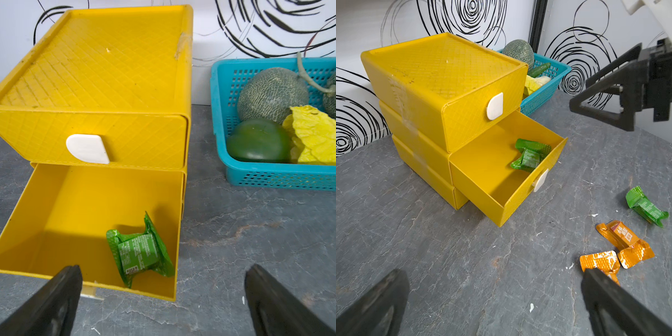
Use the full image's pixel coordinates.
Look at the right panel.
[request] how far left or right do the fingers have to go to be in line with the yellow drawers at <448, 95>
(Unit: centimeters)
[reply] 6 centimeters left
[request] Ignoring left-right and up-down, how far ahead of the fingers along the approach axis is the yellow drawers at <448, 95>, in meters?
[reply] about 0.19 meters
